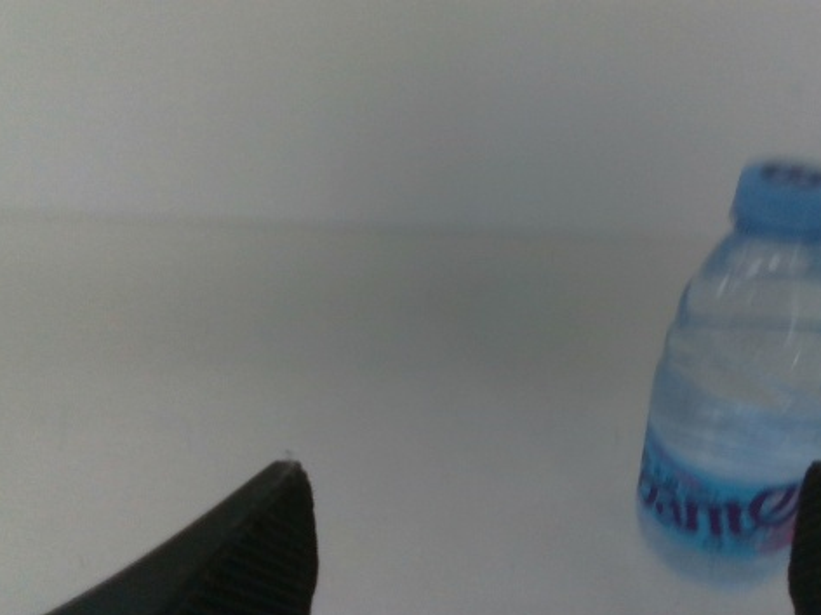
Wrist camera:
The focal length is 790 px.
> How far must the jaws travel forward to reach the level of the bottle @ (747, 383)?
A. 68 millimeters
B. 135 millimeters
B.
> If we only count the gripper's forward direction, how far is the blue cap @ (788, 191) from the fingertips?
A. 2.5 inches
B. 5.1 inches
B.
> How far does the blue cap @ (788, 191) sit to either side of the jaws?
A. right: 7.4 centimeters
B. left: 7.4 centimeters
A.
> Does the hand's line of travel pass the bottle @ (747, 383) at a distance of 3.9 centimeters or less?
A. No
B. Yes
A.
